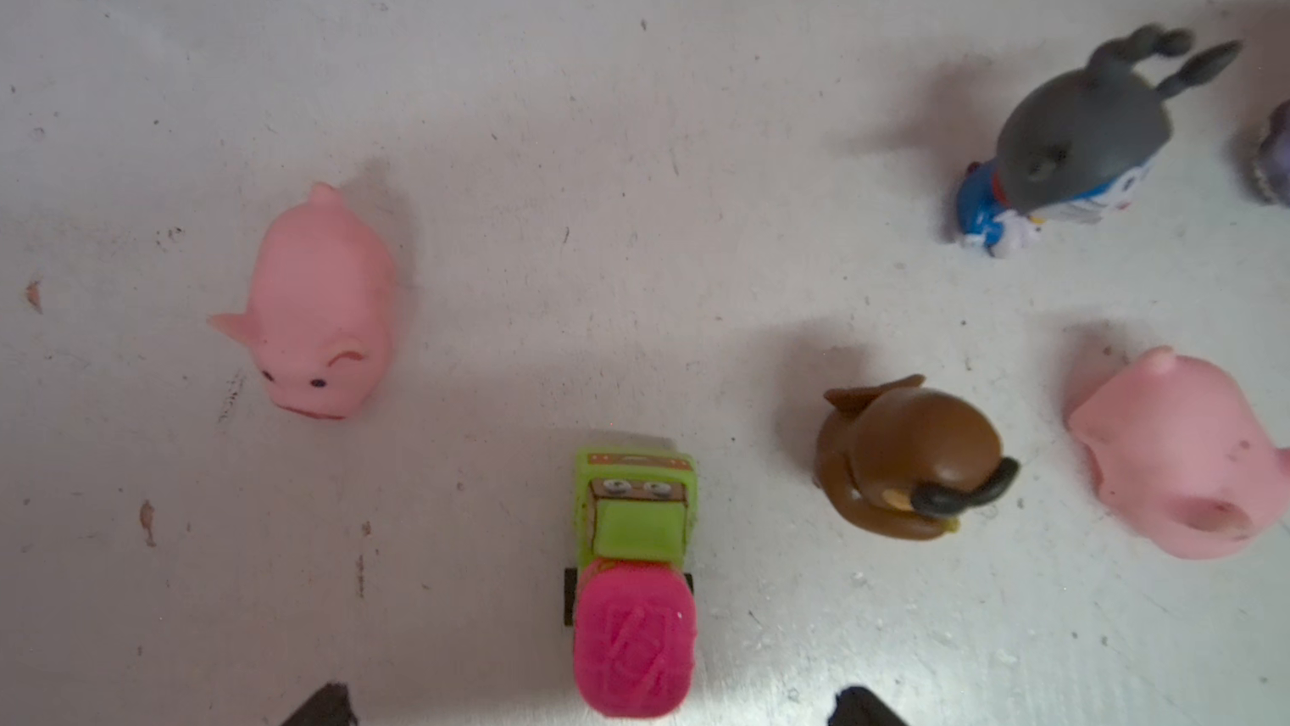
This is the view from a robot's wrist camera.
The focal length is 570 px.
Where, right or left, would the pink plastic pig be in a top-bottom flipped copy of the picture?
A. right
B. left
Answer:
B
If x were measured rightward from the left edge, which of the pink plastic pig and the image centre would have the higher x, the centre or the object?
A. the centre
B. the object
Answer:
A
